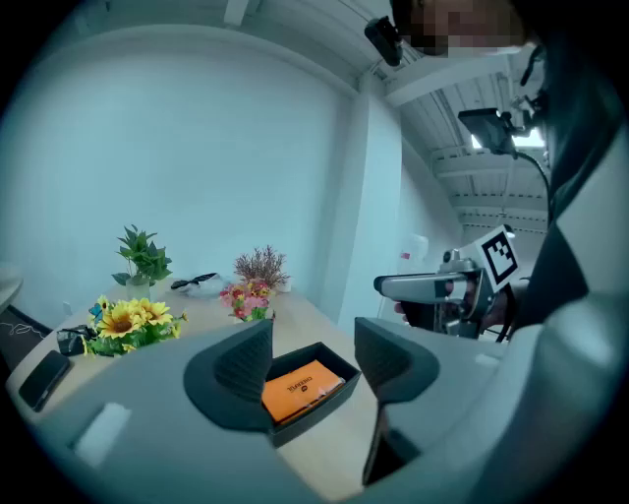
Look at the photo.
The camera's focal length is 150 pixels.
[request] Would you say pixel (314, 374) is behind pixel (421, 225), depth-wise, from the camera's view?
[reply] No.
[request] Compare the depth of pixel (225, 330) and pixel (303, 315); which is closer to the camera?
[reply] pixel (225, 330)
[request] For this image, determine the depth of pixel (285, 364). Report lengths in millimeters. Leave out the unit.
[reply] 271
